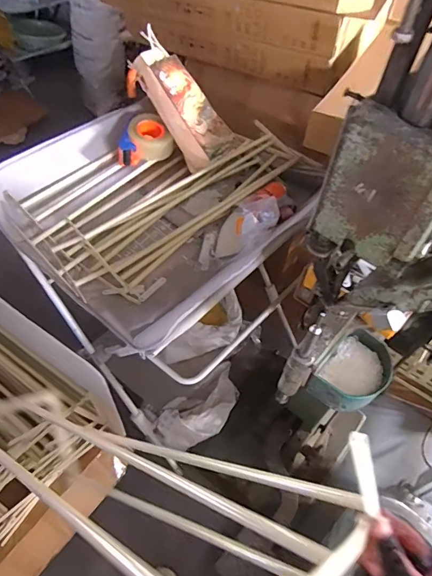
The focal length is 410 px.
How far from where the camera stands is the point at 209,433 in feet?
4.437

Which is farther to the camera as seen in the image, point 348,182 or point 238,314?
point 238,314

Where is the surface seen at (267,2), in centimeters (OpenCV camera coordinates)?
(16.1, -89.5, 134.7)

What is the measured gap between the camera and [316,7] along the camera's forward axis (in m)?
1.298

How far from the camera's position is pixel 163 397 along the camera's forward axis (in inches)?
59.18

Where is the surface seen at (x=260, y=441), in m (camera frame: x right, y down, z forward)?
(0.164, 0.568, 1.491)

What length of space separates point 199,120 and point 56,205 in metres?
0.462

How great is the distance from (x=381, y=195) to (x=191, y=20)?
1.477 m

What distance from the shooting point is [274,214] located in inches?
41.30

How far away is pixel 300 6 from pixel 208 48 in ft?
1.301

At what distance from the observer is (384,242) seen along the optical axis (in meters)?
0.374

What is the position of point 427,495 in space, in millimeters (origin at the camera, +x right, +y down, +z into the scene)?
(770, 755, 1457)

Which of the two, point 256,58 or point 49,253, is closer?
point 49,253

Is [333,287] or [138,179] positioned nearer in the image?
[333,287]

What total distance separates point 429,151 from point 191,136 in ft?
3.130

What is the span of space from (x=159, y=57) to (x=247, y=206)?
0.468m

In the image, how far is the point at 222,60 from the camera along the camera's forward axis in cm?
158.2

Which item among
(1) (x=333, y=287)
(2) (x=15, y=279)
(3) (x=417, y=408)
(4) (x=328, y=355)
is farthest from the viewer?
(2) (x=15, y=279)

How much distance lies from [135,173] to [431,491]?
4.839 ft

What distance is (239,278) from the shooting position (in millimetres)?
852

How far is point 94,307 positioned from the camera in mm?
957

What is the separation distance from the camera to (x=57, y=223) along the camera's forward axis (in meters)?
1.079

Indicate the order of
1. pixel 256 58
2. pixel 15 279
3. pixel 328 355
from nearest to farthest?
pixel 328 355, pixel 256 58, pixel 15 279
